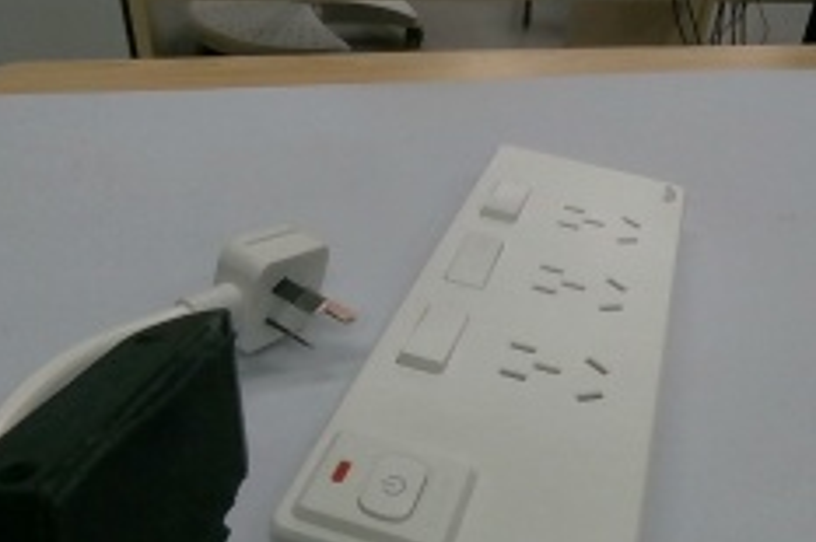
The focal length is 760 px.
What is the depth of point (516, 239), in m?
0.282
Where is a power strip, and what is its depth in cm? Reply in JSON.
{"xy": [457, 529], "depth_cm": 18.1}
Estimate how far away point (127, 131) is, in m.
0.356
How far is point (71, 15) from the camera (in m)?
1.212
